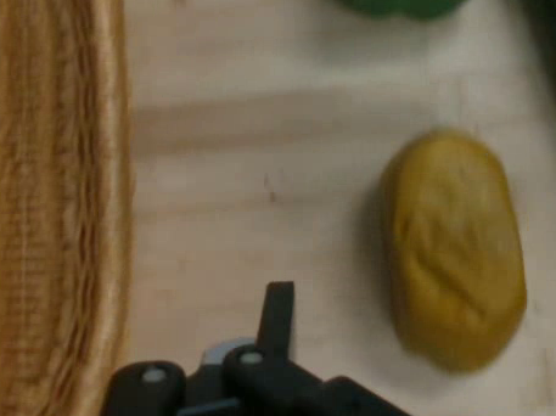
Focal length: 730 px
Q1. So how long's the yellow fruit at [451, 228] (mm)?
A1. 91 mm.

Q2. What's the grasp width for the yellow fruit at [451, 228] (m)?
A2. 0.047 m.

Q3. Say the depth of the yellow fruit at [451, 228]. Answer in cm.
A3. 26.9 cm.

